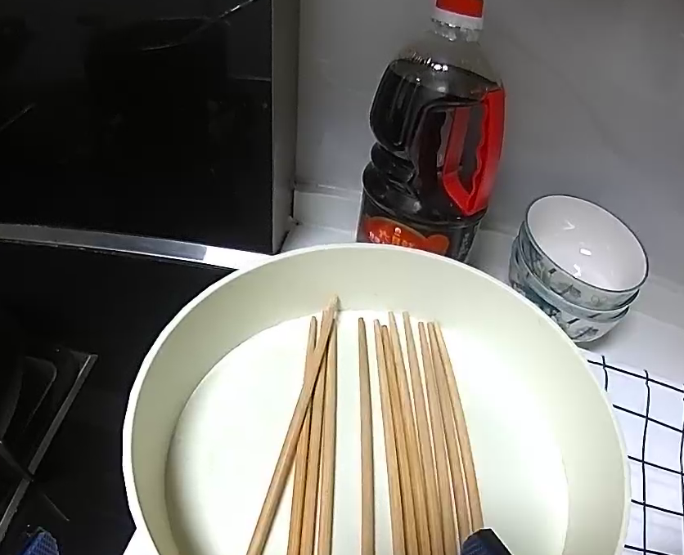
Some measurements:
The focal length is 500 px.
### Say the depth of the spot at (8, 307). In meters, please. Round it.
That's 0.39 meters.

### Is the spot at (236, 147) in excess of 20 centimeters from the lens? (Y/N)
Y

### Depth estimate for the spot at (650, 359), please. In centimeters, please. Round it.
The depth is 44 centimeters.

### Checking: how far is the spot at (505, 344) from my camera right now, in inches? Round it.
14 inches, roughly.

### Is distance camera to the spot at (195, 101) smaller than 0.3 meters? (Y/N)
N

